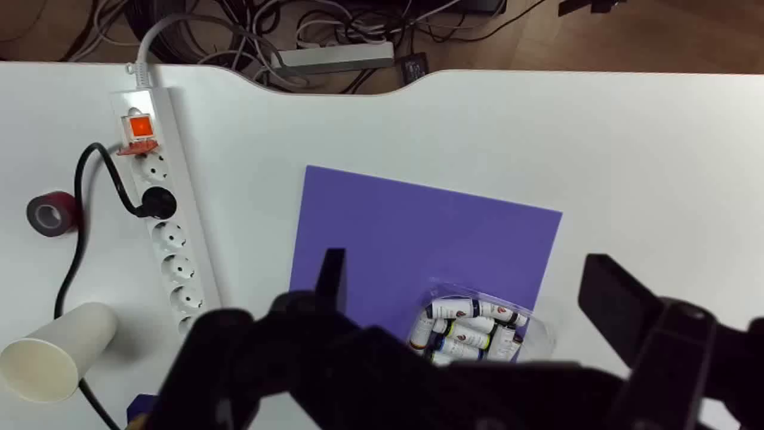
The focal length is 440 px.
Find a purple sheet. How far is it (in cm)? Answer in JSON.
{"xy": [406, 238], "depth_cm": 56.1}
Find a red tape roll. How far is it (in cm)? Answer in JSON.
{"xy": [51, 214], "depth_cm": 52.8}
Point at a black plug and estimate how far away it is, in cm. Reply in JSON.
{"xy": [159, 202], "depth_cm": 49.6}
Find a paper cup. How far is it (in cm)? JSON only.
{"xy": [57, 353], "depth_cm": 49.1}
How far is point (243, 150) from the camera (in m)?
0.53
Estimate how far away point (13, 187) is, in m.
0.54
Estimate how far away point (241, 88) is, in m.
0.51
